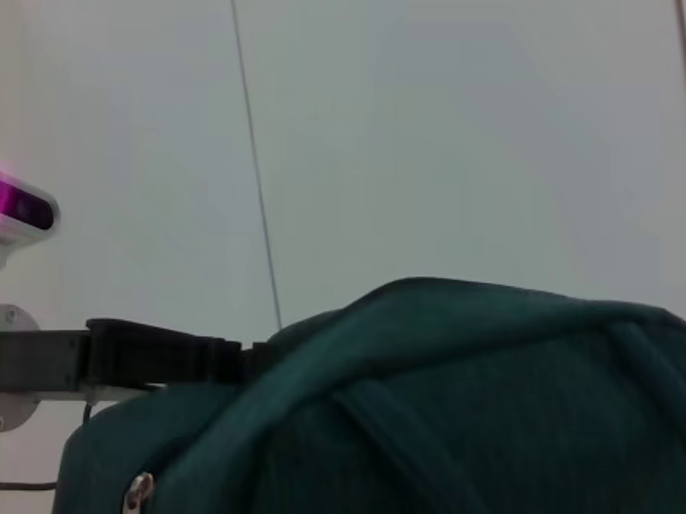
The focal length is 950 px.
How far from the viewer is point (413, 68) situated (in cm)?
66.0

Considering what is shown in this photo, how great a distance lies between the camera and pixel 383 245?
2.301 ft

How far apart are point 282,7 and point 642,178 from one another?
1.049 feet

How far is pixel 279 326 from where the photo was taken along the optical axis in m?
0.79

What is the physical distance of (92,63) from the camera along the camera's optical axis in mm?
914

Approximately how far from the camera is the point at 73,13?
0.92 m

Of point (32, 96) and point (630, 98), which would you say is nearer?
point (630, 98)

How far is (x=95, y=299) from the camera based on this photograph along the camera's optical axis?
0.96 meters

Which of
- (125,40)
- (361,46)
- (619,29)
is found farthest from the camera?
(125,40)

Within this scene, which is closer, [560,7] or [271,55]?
[560,7]

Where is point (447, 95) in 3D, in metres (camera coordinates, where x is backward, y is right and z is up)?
(-0.642, 0.070, 0.109)

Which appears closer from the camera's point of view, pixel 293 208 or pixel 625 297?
pixel 625 297

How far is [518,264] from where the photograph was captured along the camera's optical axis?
62.2 cm

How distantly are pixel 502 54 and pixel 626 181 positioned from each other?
11.6 cm

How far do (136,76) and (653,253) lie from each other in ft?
1.68

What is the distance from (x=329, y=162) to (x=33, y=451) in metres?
0.57

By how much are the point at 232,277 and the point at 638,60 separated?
1.312 feet

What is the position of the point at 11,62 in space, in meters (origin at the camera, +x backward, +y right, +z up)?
(-1.011, -0.352, 0.207)

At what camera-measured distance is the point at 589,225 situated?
58.4 cm

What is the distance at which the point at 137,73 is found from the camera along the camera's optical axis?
86.9 centimetres

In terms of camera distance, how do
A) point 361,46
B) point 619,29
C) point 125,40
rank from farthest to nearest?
point 125,40 > point 361,46 > point 619,29

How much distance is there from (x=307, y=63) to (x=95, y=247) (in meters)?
0.34

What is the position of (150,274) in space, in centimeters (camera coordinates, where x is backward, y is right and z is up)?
(-89.8, -18.3, -1.6)
